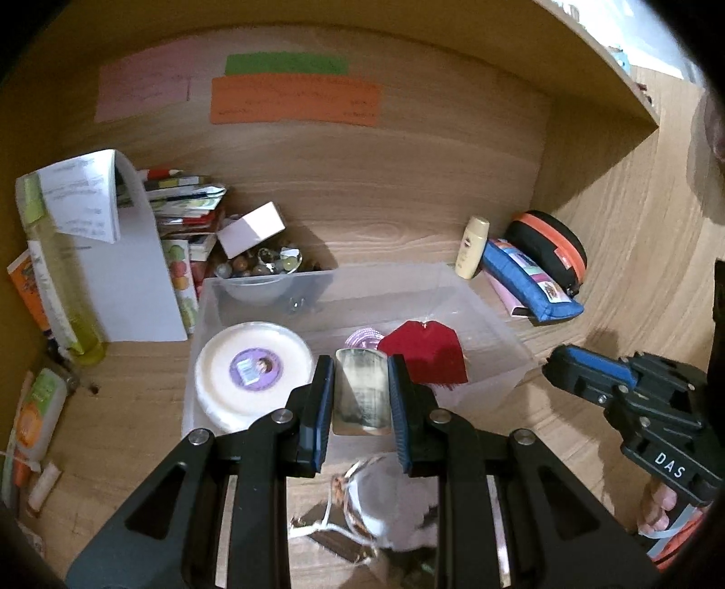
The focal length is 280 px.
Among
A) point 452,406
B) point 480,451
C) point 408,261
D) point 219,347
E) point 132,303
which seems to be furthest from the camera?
point 408,261

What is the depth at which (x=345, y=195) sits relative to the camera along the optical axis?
1.166ft

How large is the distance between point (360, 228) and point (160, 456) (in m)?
0.364

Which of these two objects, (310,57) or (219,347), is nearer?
(219,347)

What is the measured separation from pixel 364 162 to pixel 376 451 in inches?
12.87

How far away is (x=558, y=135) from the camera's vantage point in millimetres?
333

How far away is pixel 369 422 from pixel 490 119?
0.433 m

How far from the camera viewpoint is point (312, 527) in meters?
0.117

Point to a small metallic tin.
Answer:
[363,394]

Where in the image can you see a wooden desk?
(453, 226)

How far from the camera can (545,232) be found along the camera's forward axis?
0.348 meters

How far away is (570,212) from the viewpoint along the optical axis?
1.150 feet

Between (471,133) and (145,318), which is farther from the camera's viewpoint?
(471,133)

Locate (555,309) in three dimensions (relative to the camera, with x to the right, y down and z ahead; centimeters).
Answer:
(25.6, 2.1, 30.6)

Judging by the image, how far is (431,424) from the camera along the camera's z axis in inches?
2.87

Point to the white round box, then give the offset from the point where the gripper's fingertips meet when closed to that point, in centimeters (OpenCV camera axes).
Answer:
(254, 367), offset (-5.7, 0.4, 0.6)

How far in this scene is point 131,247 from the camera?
0.187 metres

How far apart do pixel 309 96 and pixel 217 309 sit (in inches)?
10.29

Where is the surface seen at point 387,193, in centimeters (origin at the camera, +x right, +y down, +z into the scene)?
(3.5, -13.9, 36.9)

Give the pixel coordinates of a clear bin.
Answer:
(490, 317)

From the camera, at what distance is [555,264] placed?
13.12 inches

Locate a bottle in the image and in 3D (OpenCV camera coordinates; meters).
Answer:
(474,247), at (0.171, -0.071, 0.400)
